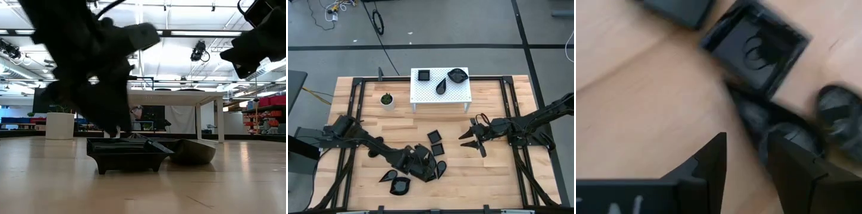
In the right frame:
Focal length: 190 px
Give me the depth of the square plate at 753,47. I need it in millimeters. Tell me briefly. -> 141 mm or so.
How far does the spot at 784,10 lie from the point of view of this shot, in millimeters? Answer in a sentence. -> It's about 160 mm away.
How far is the dark teardrop plate at 777,127 from where the picture was taken, in millimeters? Tell me briefly. -> About 125 mm from the camera.
Please give distance of the dark teardrop plate at 777,127 from the square plate at 753,47. I need it in millimeters. Tell me briefly. -> About 61 mm, straight-line.
Along the viewing direction, how far away is the spot at 728,35, in millimeters? Tell me briefly. -> 140 mm, roughly.
